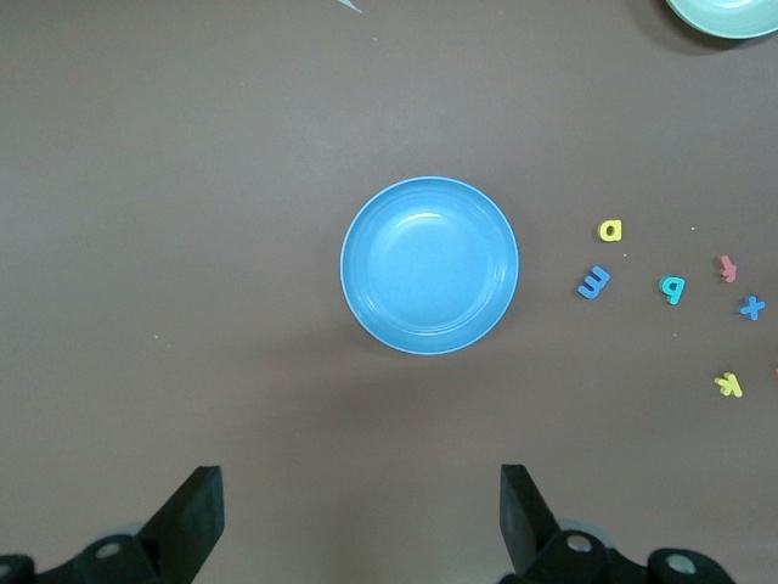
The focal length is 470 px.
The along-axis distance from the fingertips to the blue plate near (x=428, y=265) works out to 15 inches.
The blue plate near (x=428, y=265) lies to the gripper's right.
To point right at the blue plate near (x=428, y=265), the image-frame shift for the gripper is up.
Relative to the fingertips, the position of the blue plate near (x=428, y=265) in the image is higher.
